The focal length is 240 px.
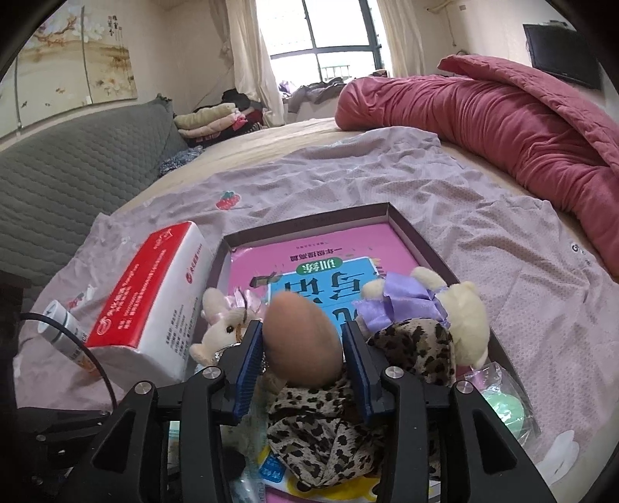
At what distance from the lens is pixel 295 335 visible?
0.10 meters

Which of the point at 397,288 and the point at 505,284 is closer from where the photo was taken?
the point at 397,288

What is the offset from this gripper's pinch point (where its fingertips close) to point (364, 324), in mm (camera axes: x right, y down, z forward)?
(30, -5, -8)

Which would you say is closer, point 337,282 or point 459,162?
point 337,282

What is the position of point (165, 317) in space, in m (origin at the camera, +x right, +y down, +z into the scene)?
(-0.106, 0.040, 0.156)

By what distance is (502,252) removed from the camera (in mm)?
211

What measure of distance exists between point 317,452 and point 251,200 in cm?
44.7

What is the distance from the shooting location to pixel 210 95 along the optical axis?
6.722ft

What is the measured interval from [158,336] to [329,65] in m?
3.81

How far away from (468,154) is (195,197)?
2.570ft

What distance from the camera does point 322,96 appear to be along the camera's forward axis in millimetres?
2283

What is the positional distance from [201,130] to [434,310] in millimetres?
2013

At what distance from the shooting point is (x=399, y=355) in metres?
0.09

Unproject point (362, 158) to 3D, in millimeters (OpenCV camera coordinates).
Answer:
(143, -268, 548)

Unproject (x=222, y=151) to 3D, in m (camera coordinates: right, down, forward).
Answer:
(-0.467, -0.637, 1.176)

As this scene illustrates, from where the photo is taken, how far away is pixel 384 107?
0.76 metres

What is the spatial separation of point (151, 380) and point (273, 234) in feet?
0.74

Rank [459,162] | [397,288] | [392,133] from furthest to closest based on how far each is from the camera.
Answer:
[392,133] → [459,162] → [397,288]

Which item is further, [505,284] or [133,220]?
[133,220]

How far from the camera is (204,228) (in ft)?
1.35

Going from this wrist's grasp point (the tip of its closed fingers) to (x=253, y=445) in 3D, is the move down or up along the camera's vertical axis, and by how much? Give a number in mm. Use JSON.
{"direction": "down", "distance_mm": 55}

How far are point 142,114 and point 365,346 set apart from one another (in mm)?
1812

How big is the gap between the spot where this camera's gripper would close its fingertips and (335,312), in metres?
0.09

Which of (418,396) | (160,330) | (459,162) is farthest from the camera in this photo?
(459,162)

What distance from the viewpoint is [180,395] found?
67 mm

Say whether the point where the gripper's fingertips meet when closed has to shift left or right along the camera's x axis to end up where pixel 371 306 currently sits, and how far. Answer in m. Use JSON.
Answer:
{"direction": "right", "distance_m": 0.034}

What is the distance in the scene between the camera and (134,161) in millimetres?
983
